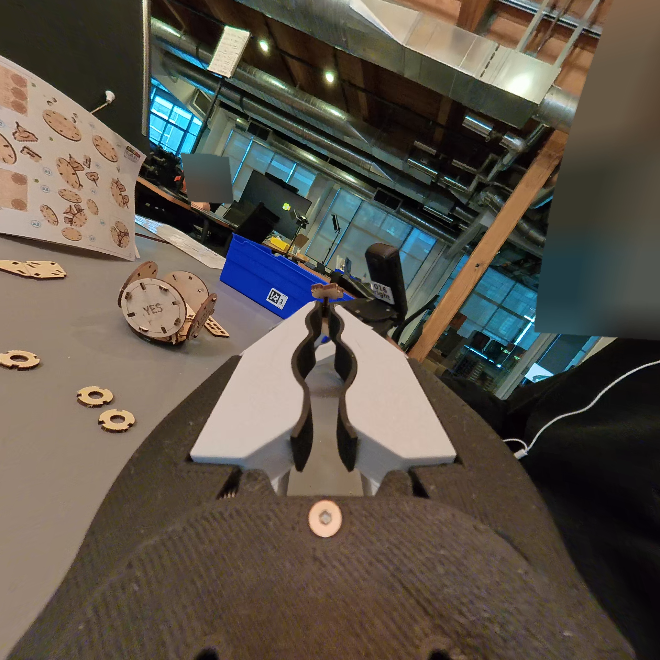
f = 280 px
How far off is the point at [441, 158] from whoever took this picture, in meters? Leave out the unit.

4.138

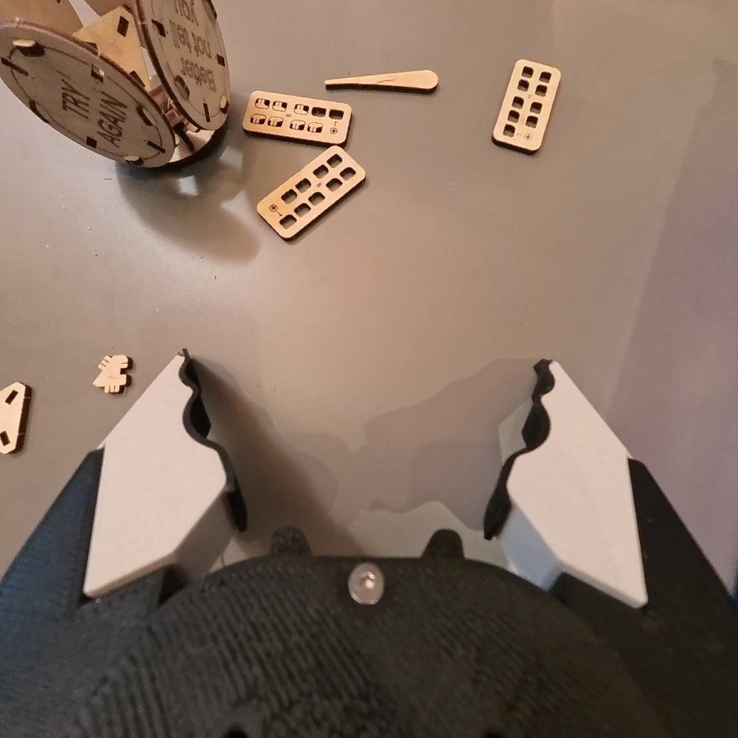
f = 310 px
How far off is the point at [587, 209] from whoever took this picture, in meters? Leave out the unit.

0.156

